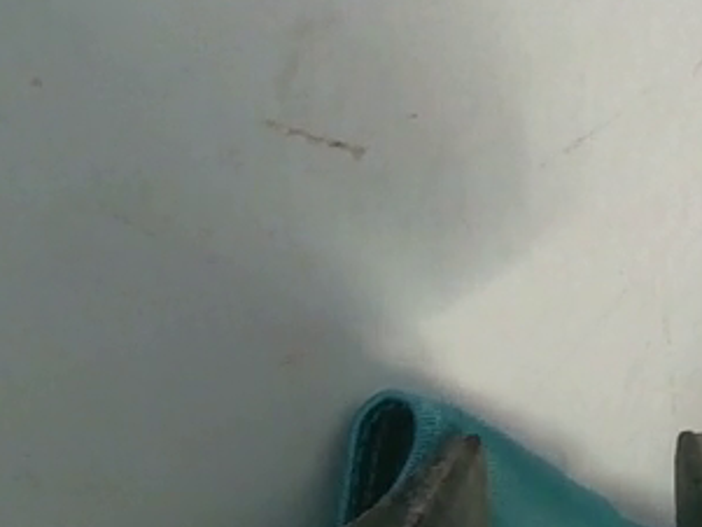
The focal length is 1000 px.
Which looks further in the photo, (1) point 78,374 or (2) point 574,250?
(2) point 574,250

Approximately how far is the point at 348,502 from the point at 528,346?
0.042 m

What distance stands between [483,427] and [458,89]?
5.5cm

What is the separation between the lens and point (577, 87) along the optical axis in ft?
0.479

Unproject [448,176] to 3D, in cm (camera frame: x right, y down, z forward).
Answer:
(1.3, -1.1, 13.2)

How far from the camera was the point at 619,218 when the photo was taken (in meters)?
0.167

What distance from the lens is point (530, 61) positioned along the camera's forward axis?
0.448ft

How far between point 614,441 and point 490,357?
56 mm

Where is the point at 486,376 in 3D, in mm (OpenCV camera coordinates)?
(21, 17, 154)

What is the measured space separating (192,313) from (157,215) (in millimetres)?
12

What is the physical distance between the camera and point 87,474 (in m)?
0.109

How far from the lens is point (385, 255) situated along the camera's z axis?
129 millimetres

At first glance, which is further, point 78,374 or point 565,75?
point 565,75

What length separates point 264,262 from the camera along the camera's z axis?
115 millimetres

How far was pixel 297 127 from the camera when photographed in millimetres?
112

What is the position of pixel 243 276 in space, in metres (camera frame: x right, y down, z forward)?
(-0.011, 0.002, 0.114)

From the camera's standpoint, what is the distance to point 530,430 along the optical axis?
0.170 meters

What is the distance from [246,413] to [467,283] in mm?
39

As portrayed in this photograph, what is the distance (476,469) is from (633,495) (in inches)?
3.38

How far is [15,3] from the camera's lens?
0.089 metres
